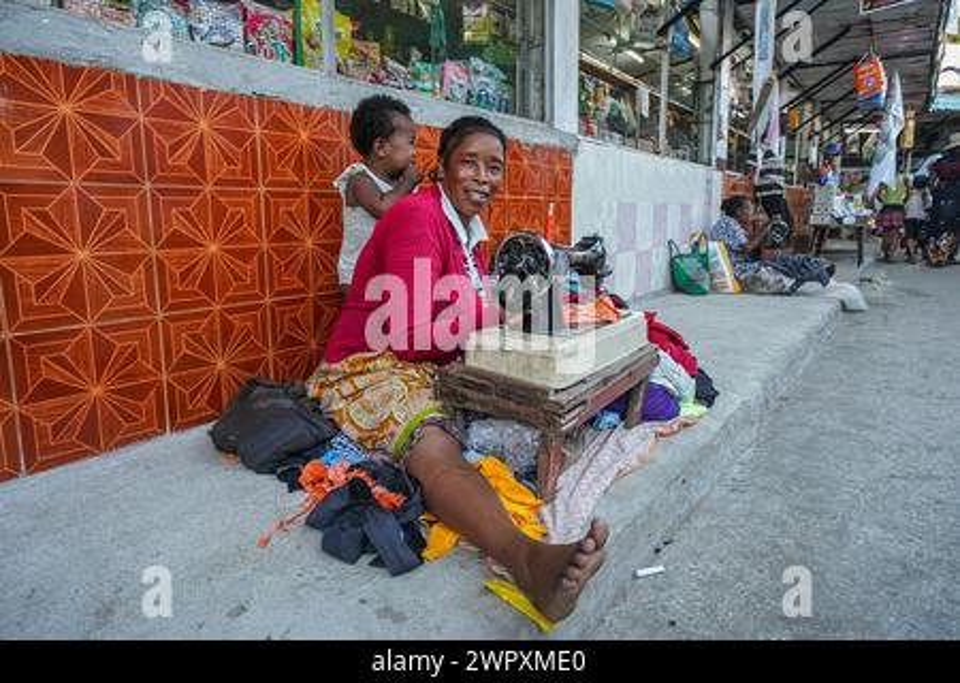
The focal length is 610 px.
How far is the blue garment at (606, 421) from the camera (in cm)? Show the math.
Edges: (591, 425), (622, 419)
Actual span ≈ 13.2 cm
Span in pixels = √((622 - 591)² + (425 - 419)²) = 32 px
Distance = focal length · actual span / span in pixels = 610 · 13.2 / 32 = 251.6 cm
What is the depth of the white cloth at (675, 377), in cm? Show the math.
Edges: (654, 367), (695, 397)
Actual span ≈ 22.9 cm
Span in pixels = √((695 - 654)² + (397 - 367)²) = 51 px
Distance = focal length · actual span / span in pixels = 610 · 22.9 / 51 = 273.9 cm
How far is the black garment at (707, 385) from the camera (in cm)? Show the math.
Edges: (706, 371), (706, 407)
Actual span ≈ 17.4 cm
Span in pixels = 407 - 371 = 36 px
Distance = focal length · actual span / span in pixels = 610 · 17.4 / 36 = 294.8 cm
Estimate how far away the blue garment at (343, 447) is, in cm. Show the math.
Edges: (335, 435), (366, 460)
Actual span ≈ 14.1 cm
Span in pixels = √((366 - 335)² + (460 - 435)²) = 40 px
Distance = focal length · actual span / span in pixels = 610 · 14.1 / 40 = 215.0 cm
